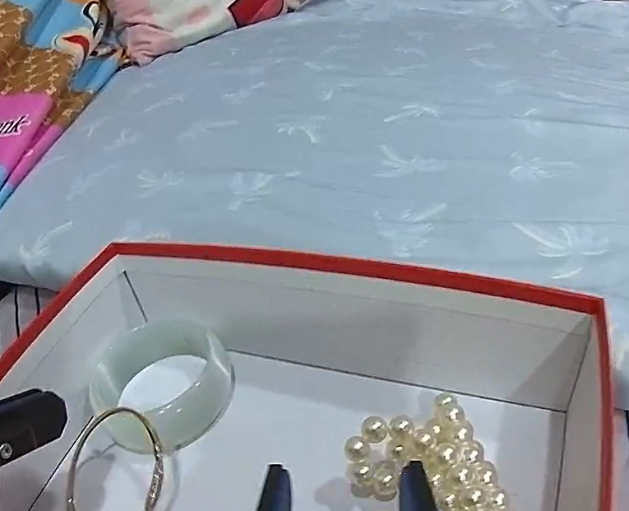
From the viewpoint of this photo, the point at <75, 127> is 52.3 cm away.
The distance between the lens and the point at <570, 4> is 69.5 cm.
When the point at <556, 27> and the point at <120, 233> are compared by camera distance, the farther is the point at <556, 27>.
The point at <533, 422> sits 19.3 cm from the camera.
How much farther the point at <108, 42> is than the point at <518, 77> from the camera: 24.9 cm.
